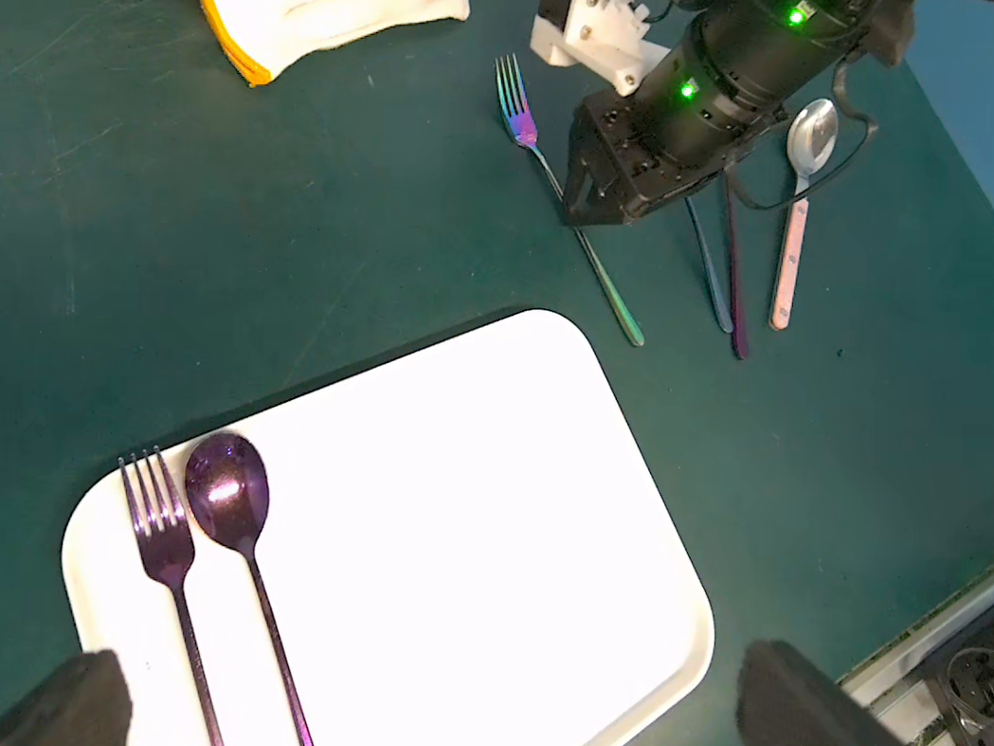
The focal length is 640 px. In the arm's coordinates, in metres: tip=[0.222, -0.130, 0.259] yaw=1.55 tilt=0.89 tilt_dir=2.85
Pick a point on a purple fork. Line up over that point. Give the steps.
Purple fork: at (164, 537)
Spot straight below the gripper: (276, 591)
Offset right in the image: about -0.053 m
Offset up in the image: about 0.022 m
Image right, in the arm's axes = (cos(yaw), sin(yaw)) = (cos(1.55), sin(1.55)) = (0.021, 1.000)
Image up, in the arm's axes = (-sin(yaw), cos(yaw)) = (-1.000, 0.021)
Move = offset right * image right + offset up * image up = -0.053 * (0.021, 1.000) + 0.022 * (-1.000, 0.021) = (-0.023, -0.053) m
New position = tip + move = (0.222, -0.130) + (-0.023, -0.053) = (0.199, -0.183) m
Distance to move = sqrt((-0.023)^2 + (-0.053)^2) = 0.058 m
Lined up to begin with (within 0.02 m)? 0.058 >= 0.02, so no
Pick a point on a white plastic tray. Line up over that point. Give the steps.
White plastic tray: at (492, 609)
Spot straight below the gripper: (276, 591)
Offset right in the image: about 0.114 m
Offset up in the image: about -0.010 m
Image right, in the arm's axes = (cos(yaw), sin(yaw)) = (cos(1.55), sin(1.55)) = (0.021, 1.000)
Image up, in the arm's axes = (-sin(yaw), cos(yaw)) = (-1.000, 0.021)
Move = offset right * image right + offset up * image up = 0.114 * (0.021, 1.000) + (-0.010) * (-1.000, 0.021) = (0.012, 0.114) m
New position = tip + move = (0.222, -0.130) + (0.012, 0.114) = (0.234, -0.016) m
Distance to move = sqrt(0.012^2 + 0.114^2) = 0.115 m
Lined up to begin with (within 0.02 m)? 0.115 >= 0.02, so no
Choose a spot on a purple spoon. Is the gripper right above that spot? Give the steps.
Purple spoon: at (227, 478)
Spot straight below the gripper: (276, 591)
Offset right in the image: about -0.028 m
Offset up in the image: about 0.047 m
Image right, in the arm's axes = (cos(yaw), sin(yaw)) = (cos(1.55), sin(1.55)) = (0.021, 1.000)
Image up, in the arm's axes = (-sin(yaw), cos(yaw)) = (-1.000, 0.021)
Move = offset right * image right + offset up * image up = -0.028 * (0.021, 1.000) + 0.047 * (-1.000, 0.021) = (-0.048, -0.027) m
New position = tip + move = (0.222, -0.130) + (-0.048, -0.027) = (0.174, -0.157) m
Distance to move = sqrt((-0.048)^2 + (-0.027)^2) = 0.055 m
Lined up (within 0.02 m)? 0.055 >= 0.02, so no
